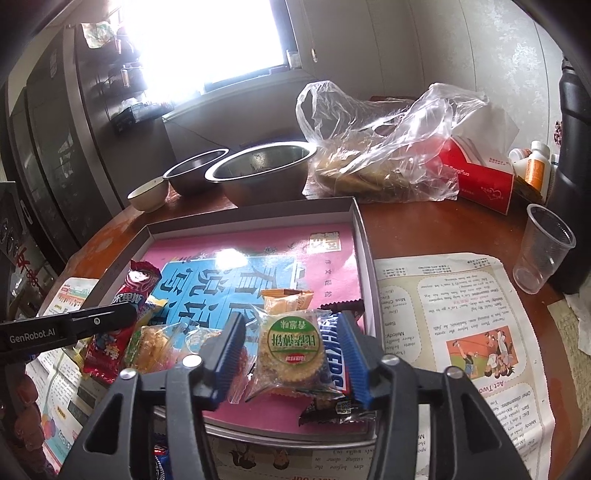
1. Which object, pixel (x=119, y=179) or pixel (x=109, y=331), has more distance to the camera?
I'd go with pixel (x=119, y=179).
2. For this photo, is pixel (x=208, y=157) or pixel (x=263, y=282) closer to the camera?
pixel (x=263, y=282)
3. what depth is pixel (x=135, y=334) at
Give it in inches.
Somewhere near 5.5 inches.
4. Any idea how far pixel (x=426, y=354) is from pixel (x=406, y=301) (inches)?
Somewhere around 2.0 inches.
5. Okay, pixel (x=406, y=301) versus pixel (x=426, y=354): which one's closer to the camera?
Pixel (x=426, y=354) sits closer.
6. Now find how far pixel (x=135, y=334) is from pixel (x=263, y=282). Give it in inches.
~4.9 inches
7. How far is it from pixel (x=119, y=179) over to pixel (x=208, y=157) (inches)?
Close to 24.5 inches.
